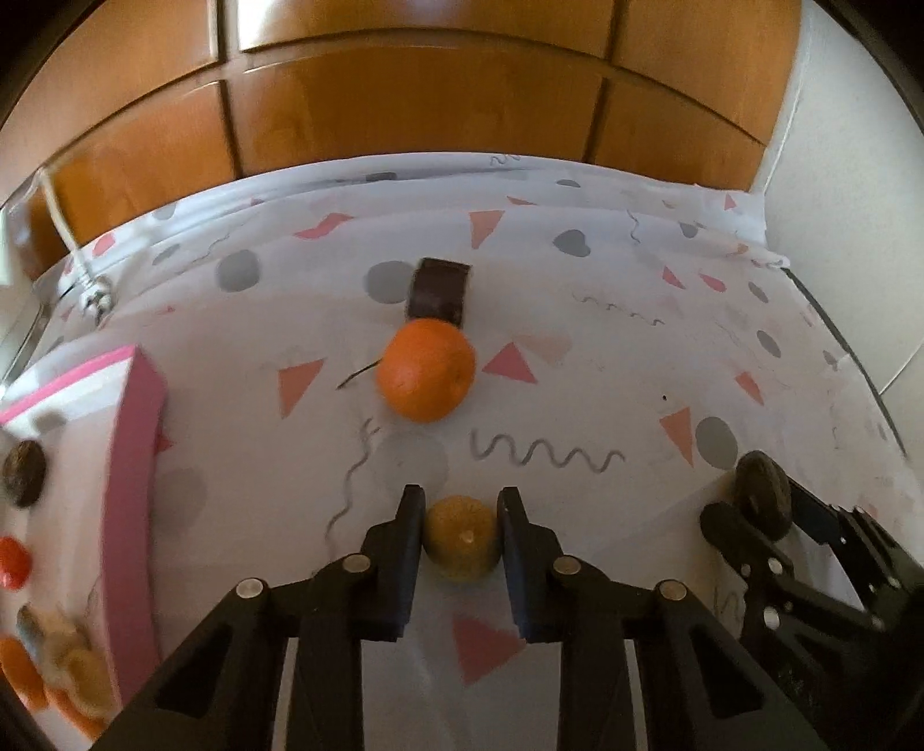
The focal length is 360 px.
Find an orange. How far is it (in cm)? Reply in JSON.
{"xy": [425, 374], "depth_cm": 12.5}
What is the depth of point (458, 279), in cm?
15.8
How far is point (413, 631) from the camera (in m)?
0.10
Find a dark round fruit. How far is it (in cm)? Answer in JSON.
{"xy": [758, 475], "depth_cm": 11.5}
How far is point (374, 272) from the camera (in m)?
0.20
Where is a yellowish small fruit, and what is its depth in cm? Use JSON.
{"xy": [460, 528], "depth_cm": 10.1}
